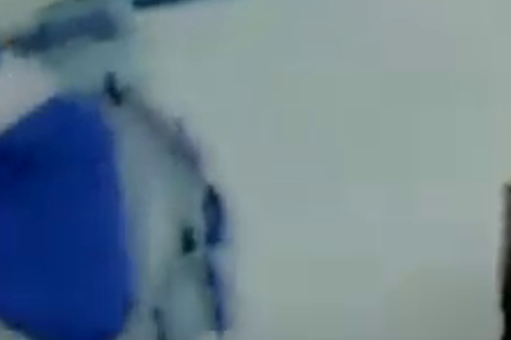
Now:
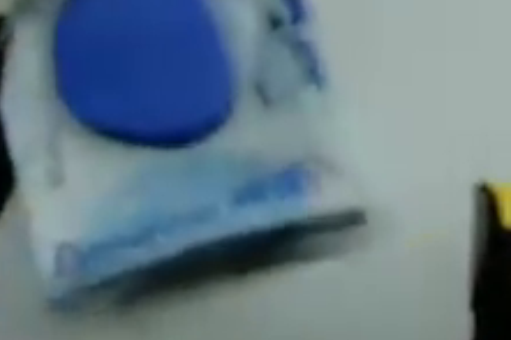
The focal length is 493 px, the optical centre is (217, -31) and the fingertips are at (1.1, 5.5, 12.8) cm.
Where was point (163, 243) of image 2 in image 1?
out of view
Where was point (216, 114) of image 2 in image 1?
[106, 328]
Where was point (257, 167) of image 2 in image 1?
out of view
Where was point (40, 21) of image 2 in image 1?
out of view
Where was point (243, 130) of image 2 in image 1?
out of view
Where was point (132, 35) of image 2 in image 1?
[36, 218]
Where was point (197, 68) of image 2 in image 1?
[95, 273]
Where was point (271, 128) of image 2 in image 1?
out of view
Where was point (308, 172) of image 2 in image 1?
out of view
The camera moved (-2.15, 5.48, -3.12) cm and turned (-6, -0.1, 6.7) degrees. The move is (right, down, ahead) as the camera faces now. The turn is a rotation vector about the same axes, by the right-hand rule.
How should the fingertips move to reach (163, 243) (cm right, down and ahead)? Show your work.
Match in image 1: out of view, so can't triangulate
Depth by eye ~ 12.3 cm
Right of the camera ~ -1.5 cm
Down from the camera ~ 7.7 cm
From the fingertips = (right, down, depth) - fingertips = (-1.5, 7.7, 12.3) - (1.1, 5.5, 12.8) = (-2.6, 2.2, -0.5) cm
Between the fingers? no
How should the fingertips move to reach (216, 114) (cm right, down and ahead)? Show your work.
Match in image 1: (106, 328)
Lens distortion: too large to triangulate
Depth by eye ~ 16.2 cm
Right of the camera = (x - centre x) * depth / focal length = (216 - 217) * 16.2 / 493 = 0.0 cm
Down from the camera = (y - centre y) * depth / focal length = (114 - (-31)) * 16.2 / 493 = 4.8 cm
From the fingertips = (right, down, depth) - fingertips = (0.0, 4.8, 16.2) - (1.1, 5.5, 12.8) = (-1.1, -0.7, 3.4) cm
Between the fingers? no
